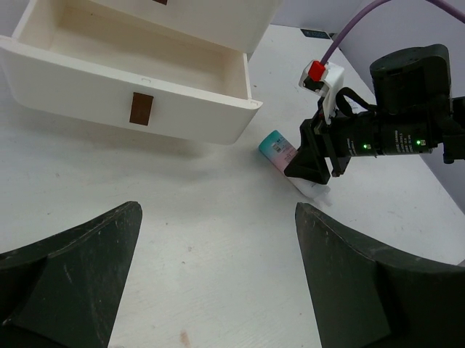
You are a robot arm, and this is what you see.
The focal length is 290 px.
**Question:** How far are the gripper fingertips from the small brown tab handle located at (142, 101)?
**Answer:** about 19.3cm

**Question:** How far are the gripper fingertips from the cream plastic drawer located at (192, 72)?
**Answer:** about 31.1cm

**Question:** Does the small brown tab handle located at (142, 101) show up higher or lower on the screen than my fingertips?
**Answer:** higher

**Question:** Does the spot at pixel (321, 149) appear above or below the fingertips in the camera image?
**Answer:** above

